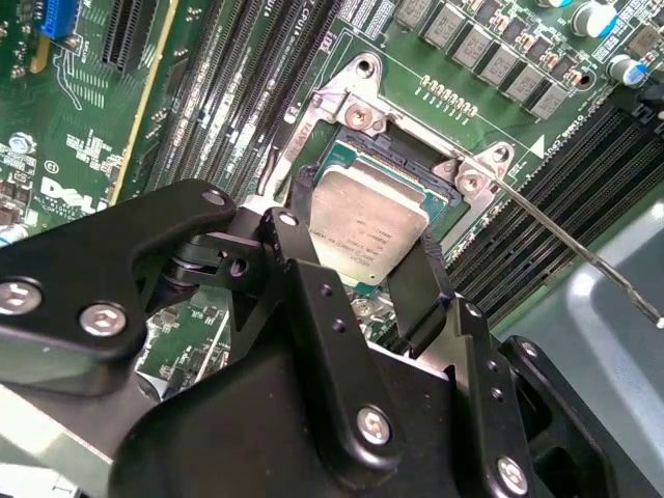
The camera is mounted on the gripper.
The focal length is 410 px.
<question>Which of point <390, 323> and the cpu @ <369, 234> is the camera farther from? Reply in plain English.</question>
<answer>Point <390, 323> is farther.</answer>
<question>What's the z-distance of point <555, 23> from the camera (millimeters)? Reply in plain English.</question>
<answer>119 millimeters.</answer>
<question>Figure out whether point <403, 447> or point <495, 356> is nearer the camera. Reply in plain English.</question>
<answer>Pretty sure it's point <403, 447>.</answer>
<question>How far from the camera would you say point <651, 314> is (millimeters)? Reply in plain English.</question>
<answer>Somewhere near 84 millimeters.</answer>
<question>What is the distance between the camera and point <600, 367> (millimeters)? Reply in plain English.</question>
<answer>Point <600, 367> sits about 147 millimeters away.</answer>
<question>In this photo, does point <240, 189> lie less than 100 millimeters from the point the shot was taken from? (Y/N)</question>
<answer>N.</answer>
